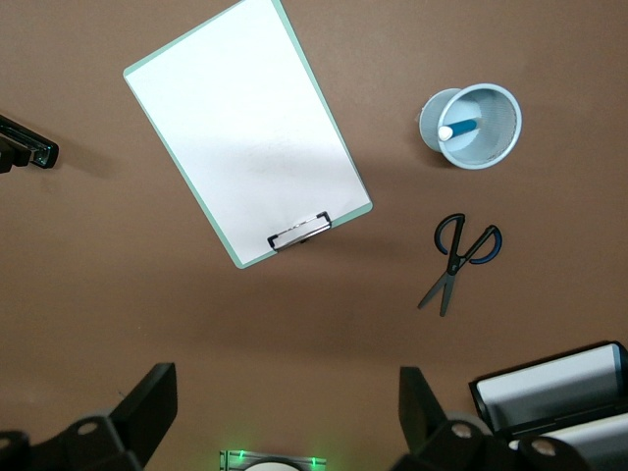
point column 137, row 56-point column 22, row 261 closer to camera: Point column 137, row 56
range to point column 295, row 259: 57 cm
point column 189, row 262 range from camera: 58 cm
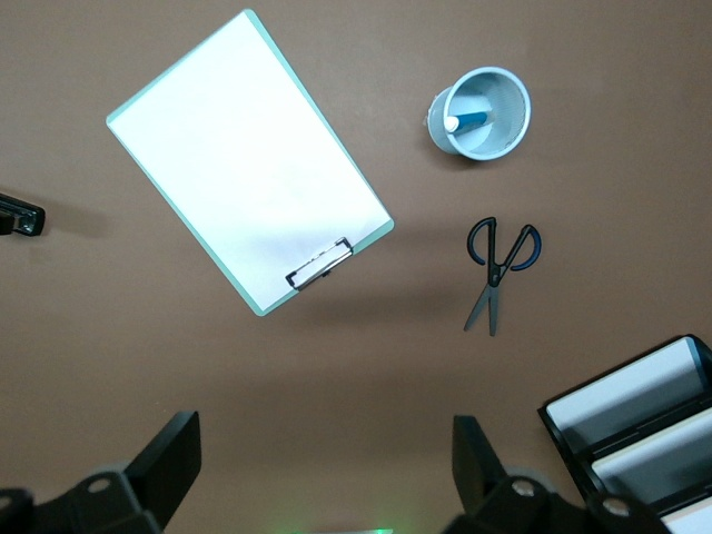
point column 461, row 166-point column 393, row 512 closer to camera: Point column 461, row 166
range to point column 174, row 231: 55 cm
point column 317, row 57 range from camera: 51 cm
